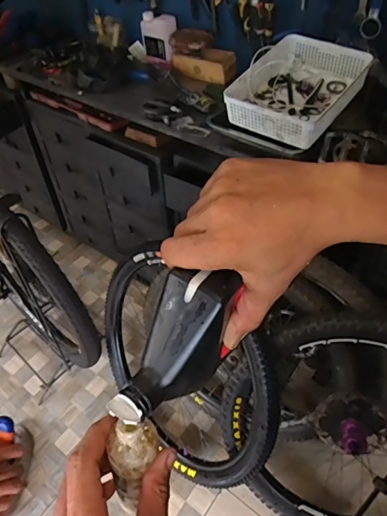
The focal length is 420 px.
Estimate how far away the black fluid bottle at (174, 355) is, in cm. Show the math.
Endpoints: (209, 271), (137, 423)
Actual span ≈ 12.6 cm
Span in pixels = sqrt((209 - 137)^2 + (423 - 271)^2) = 168 px
Depth = focal length * actual span / span in pixels = 420 * 12.6 / 168 = 31.5 cm
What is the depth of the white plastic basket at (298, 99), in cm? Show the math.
Endpoints: (228, 120), (373, 58)
Actual span ≈ 41.7 cm
Span in pixels = sqrt((373 - 228)^2 + (120 - 58)^2) = 158 px
Depth = focal length * actual span / span in pixels = 420 * 41.7 / 158 = 110.8 cm
